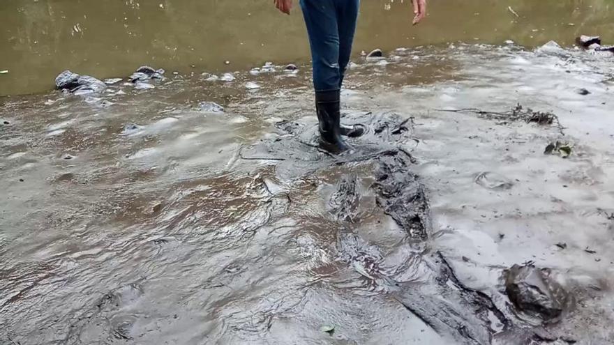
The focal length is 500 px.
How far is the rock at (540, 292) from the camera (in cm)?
178.6
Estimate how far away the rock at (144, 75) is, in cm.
508.2
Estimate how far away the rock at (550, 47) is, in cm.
545.3
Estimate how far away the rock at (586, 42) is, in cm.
560.5
